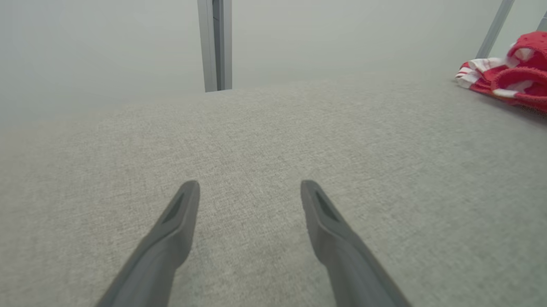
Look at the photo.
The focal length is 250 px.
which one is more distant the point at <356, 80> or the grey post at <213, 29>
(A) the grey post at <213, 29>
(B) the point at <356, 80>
(A)
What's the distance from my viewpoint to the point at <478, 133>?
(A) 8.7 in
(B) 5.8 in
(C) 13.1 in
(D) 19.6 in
(A)
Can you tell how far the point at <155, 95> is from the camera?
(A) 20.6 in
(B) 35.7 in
(A)
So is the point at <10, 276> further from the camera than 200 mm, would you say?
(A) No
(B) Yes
(A)
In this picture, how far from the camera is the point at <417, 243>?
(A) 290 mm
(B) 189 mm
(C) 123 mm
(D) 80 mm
(C)
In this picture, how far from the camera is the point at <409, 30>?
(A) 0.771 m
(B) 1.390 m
(A)
